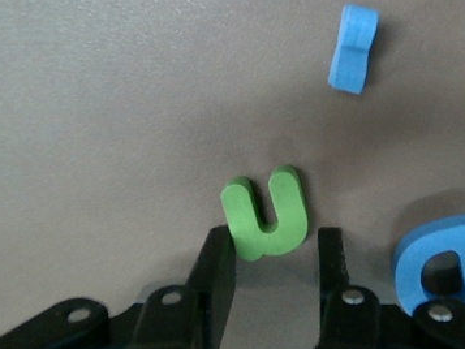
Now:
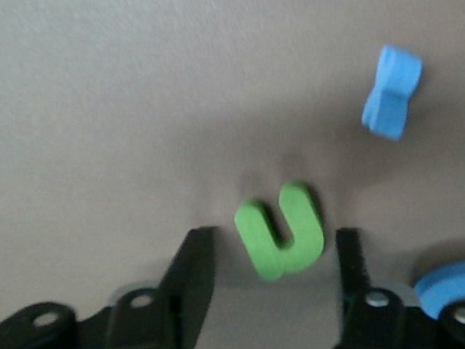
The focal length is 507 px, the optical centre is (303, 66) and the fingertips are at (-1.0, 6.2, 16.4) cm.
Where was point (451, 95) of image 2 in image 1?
[415, 49]
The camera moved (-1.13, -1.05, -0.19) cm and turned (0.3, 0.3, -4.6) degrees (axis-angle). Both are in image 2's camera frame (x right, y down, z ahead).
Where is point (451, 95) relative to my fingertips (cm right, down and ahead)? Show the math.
Match in image 1: (415, 49)
Lens distortion: small
With the camera's turn undone = (415, 49) rotated by (-0.3, -0.3, 4.6) degrees = (413, 61)
Disparity in x = 413 - 451 = -38 px
Pixels from centre = 413 - 303 = 110 px
Depth = (focal length * move right - pixels from centre * move ahead) / disparity = (507 * (-1.13) - 110 * (-0.19)) / (-38) = (-572.91 - (-20.9)) / (-38) = -552.01 / (-38) = 14.5 cm
Right of the camera = (x - centre x) * depth / focal length = (451 - 303) * 14.5 / 507 = 4.2 cm
Down from the camera = (y - centre y) * depth / focal length = (95 - 66) * 14.5 / 507 = 0.8 cm
Offset = (right, down, depth) - fingertips = (4.2, 0.8, 14.5) - (-1.0, 6.2, 16.4) = (5.2, -5.4, -1.9) cm
Would closing now pinch that exact spot? no
